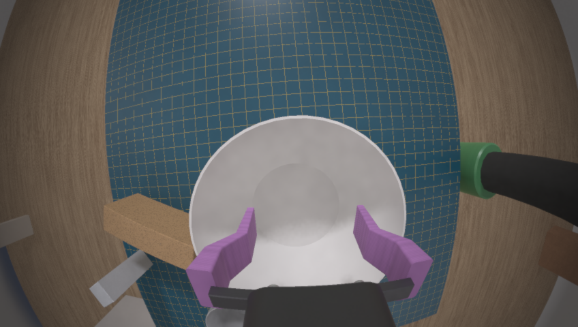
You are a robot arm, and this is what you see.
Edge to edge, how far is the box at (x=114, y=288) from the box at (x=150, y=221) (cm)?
5.4
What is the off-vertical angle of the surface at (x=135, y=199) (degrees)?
0
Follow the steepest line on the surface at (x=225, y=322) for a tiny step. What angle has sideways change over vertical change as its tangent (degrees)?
9
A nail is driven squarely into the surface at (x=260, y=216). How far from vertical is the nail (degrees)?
0
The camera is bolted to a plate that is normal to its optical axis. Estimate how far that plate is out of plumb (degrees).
85
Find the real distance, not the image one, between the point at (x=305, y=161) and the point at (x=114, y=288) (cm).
28.5
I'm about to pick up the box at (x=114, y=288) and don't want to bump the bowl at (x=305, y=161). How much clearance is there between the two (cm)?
13.9
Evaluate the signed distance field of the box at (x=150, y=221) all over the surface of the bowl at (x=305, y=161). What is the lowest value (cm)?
0.9
